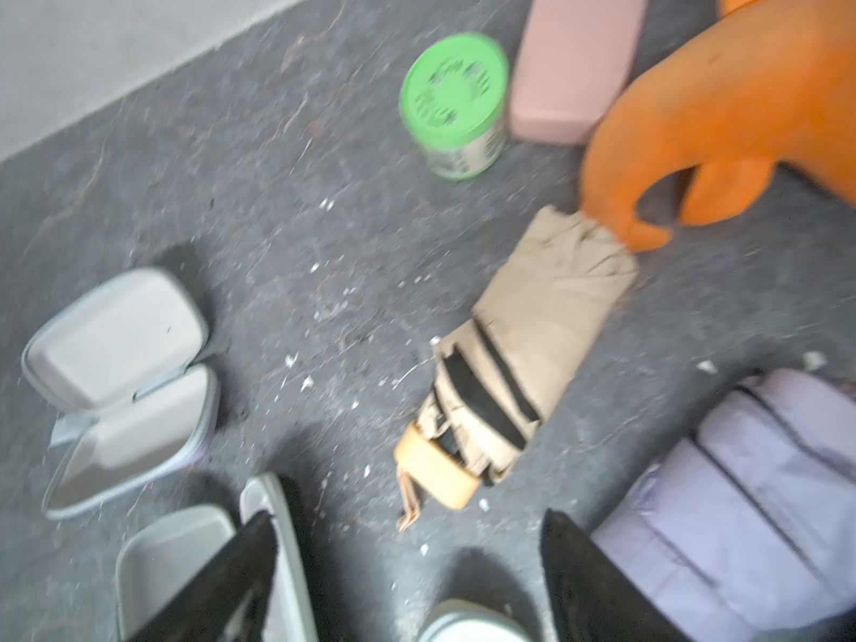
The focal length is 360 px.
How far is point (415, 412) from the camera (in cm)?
25.6
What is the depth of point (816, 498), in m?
0.158
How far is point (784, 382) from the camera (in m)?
0.176
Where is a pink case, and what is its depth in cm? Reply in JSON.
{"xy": [571, 66], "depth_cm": 22.1}
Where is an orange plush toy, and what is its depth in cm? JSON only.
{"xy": [754, 112], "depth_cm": 16.8}
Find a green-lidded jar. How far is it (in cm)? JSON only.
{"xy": [455, 105], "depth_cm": 22.2}
